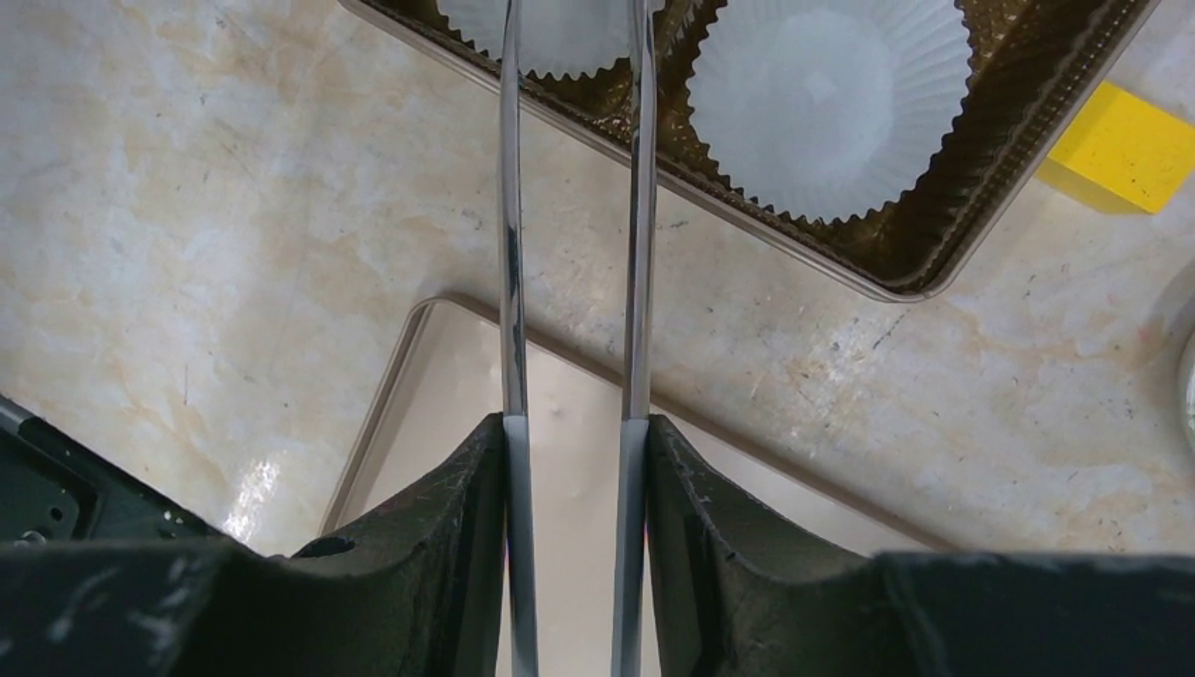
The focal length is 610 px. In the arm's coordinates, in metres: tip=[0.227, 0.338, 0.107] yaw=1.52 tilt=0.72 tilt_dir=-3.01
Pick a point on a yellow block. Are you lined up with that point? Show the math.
Yellow block: pixel (1118, 165)
Spot straight below the gripper: (623, 357)
Offset right in the image ≈ 0.148 m
Offset up in the image ≈ 0.069 m
Image right, in the arm's axes = (cos(yaw), sin(yaw)) = (cos(1.52), sin(1.52)) = (0.051, 0.999)
Image up, in the arm's axes = (-sin(yaw), cos(yaw)) = (-0.999, 0.051)
Move = offset right × image right + offset up × image up = 0.148 × (0.051, 0.999) + 0.069 × (-0.999, 0.051) = (-0.061, 0.151) m
Target = tip + move = (0.227, 0.338) + (-0.061, 0.151) = (0.166, 0.489) m
Distance to move = √((-0.061)² + 0.151²) = 0.163 m
Lined up (within 0.02 m)? 0.163 ≥ 0.02, so no
